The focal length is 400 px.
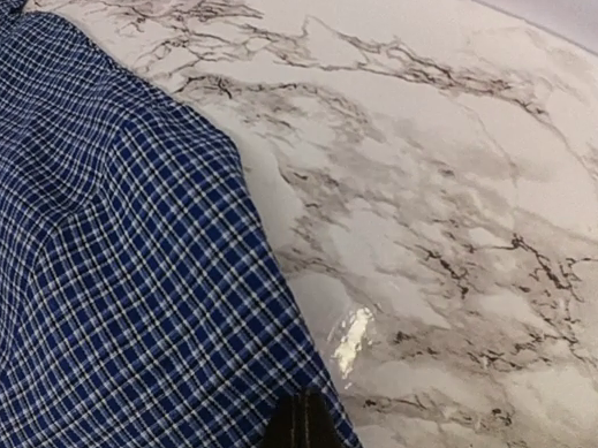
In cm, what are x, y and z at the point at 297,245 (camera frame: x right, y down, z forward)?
(0.0, 0.7, 13.0)

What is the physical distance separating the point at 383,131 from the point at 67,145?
127 millimetres

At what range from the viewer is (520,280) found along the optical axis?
122 mm

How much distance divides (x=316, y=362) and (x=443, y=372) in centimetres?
4.2

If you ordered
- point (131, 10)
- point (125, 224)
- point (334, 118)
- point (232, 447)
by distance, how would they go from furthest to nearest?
point (131, 10)
point (334, 118)
point (125, 224)
point (232, 447)

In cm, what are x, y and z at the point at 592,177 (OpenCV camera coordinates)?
(12.5, -1.8, 13.6)

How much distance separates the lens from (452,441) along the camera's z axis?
0.10m

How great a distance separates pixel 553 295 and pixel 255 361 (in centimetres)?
10.3

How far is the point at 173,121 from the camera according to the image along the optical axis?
14.0 cm

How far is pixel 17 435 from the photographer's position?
94 millimetres

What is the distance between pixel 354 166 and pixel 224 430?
0.10 metres

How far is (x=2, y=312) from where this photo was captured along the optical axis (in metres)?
0.11

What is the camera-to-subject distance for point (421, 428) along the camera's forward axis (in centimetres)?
10.5

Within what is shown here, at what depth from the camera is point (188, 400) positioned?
10.0 centimetres

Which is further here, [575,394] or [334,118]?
[334,118]

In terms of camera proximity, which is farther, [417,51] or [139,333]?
[417,51]

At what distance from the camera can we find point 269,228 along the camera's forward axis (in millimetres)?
132

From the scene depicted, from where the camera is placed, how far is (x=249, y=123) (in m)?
0.15

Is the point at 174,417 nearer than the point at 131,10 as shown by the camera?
Yes

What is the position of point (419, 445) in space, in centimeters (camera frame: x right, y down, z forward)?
(3.7, 6.7, 10.3)

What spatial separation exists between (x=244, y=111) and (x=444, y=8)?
122mm

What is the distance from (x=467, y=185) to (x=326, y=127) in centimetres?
5.7

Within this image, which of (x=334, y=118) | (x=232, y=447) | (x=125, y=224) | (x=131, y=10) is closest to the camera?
(x=232, y=447)
